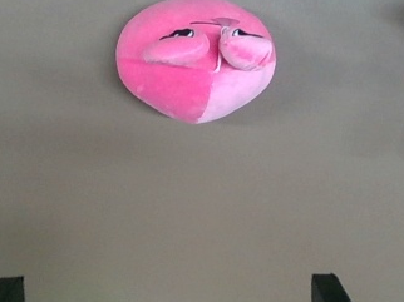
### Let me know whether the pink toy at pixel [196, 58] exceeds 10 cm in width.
yes

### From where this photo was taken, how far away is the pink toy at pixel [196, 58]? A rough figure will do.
Approximately 48 cm.

